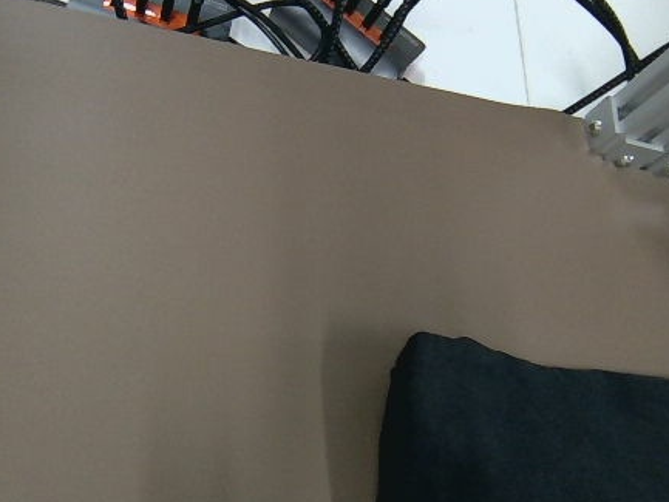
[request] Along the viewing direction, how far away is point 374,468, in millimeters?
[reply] 299
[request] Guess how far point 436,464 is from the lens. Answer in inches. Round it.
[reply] 12
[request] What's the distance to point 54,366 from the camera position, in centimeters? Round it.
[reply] 27
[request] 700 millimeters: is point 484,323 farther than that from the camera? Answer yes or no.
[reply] No
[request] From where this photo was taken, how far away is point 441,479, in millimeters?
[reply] 299
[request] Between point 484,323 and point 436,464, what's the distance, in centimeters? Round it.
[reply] 8
